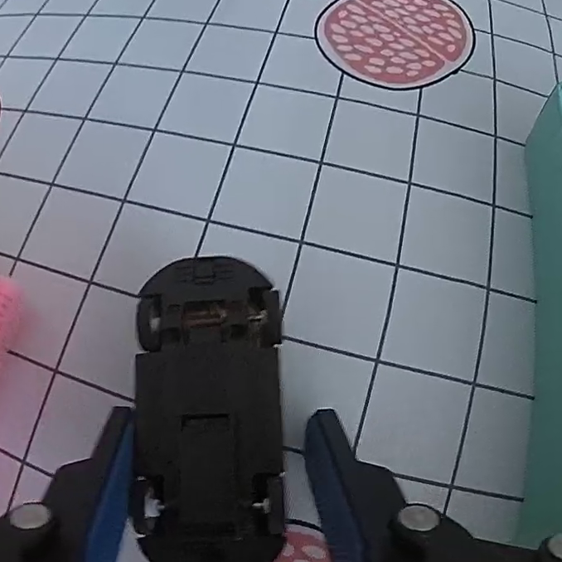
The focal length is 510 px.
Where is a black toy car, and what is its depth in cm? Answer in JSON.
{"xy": [210, 416], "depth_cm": 11.1}
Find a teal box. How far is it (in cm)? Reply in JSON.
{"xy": [554, 300], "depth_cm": 11.9}
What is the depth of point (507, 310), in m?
0.133
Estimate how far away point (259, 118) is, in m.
0.167
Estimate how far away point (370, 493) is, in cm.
8.1
